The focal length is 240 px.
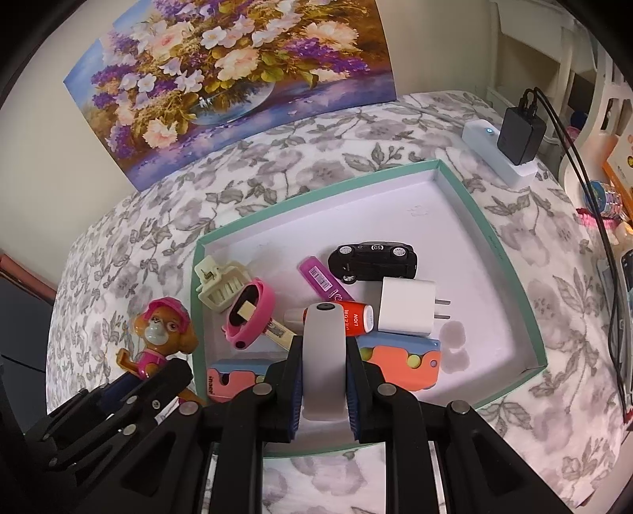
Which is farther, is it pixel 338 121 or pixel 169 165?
pixel 169 165

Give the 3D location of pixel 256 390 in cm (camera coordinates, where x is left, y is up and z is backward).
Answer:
(2.3, -4.0, -7.8)

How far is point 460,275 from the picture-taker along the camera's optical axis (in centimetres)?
19.7

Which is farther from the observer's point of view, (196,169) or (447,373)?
(196,169)

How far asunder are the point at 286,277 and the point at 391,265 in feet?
0.341

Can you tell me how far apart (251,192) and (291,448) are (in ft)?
0.999

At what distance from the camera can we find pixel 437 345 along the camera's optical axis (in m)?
0.165

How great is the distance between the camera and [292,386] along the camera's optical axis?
0.083 meters

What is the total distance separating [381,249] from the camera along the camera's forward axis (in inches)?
7.59

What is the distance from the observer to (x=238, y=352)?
0.722ft

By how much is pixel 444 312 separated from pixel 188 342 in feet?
0.657

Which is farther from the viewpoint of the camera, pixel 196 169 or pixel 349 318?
pixel 196 169

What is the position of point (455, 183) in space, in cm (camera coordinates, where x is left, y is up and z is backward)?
(-14.0, 9.9, -21.1)

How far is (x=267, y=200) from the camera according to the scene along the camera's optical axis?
292 millimetres

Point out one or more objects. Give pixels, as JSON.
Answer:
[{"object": "white band", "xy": [322, 356]}]

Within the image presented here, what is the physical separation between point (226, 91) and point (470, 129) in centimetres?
38.9

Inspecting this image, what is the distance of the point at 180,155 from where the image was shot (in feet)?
1.284

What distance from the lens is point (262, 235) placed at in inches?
10.60
